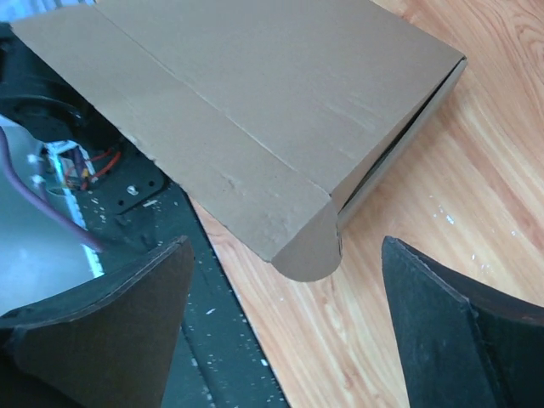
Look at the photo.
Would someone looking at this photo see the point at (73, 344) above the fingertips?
no
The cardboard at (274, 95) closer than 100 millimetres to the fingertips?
no
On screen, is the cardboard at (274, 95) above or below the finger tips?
above
